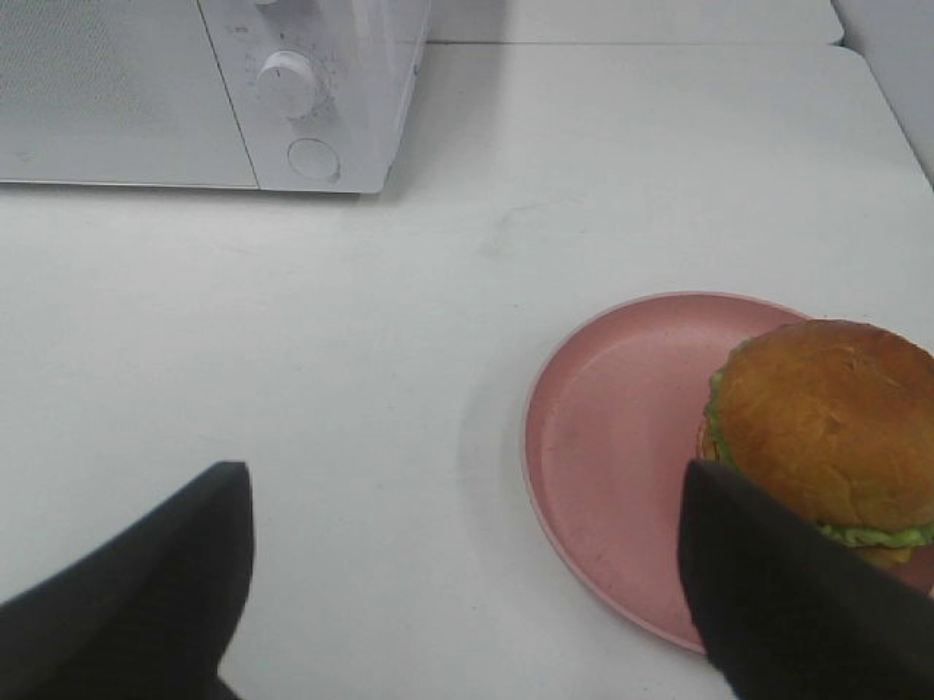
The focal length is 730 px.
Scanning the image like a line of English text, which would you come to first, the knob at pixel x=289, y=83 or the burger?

The knob

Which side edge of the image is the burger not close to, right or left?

Left

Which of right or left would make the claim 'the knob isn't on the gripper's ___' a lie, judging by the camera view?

Left

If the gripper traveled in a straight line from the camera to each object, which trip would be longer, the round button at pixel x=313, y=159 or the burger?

The round button

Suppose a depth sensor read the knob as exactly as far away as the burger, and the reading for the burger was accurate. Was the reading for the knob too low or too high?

Too low

